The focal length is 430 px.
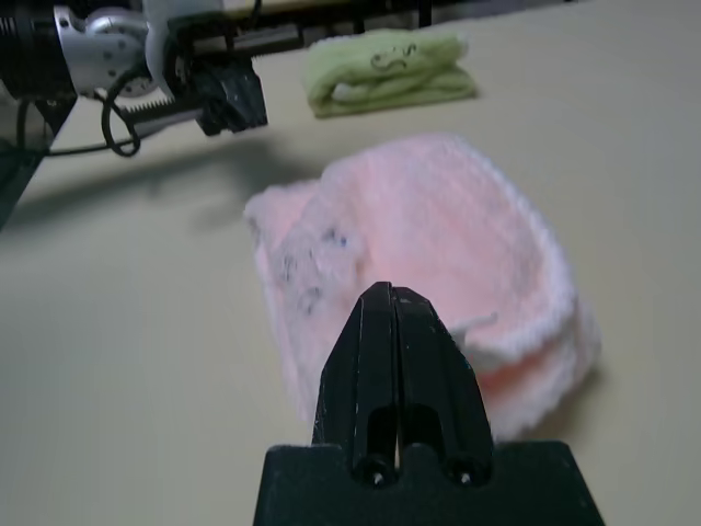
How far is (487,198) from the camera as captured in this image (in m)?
0.198

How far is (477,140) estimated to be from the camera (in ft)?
1.237

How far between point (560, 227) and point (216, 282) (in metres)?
0.219

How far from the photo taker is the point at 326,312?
165 millimetres

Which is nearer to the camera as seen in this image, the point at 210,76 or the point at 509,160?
the point at 210,76

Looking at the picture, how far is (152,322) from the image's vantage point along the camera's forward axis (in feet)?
0.784

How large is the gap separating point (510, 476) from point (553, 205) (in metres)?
0.271

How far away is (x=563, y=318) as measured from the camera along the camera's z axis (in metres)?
0.149

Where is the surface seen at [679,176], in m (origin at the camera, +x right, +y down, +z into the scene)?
(0.242, -0.064, 0.310)

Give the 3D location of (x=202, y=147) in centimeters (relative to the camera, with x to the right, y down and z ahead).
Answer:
(-13.7, -11.2, 40.9)

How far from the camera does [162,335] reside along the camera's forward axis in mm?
230

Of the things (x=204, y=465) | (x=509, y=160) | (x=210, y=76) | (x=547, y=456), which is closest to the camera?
(x=547, y=456)

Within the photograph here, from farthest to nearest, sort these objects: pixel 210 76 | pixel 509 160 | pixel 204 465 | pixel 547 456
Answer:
pixel 509 160, pixel 210 76, pixel 204 465, pixel 547 456

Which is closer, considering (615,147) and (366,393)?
(366,393)

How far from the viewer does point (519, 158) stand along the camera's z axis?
1.140ft

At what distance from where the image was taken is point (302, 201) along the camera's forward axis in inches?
8.64

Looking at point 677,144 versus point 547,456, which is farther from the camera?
point 677,144

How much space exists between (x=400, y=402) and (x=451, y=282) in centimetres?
8.8

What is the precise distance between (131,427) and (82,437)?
0.85 inches

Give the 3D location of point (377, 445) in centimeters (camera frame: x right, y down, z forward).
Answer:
(0.6, 3.2, 7.6)

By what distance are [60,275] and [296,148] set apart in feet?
0.696

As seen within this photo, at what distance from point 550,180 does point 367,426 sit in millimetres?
300

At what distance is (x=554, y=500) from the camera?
0.058m
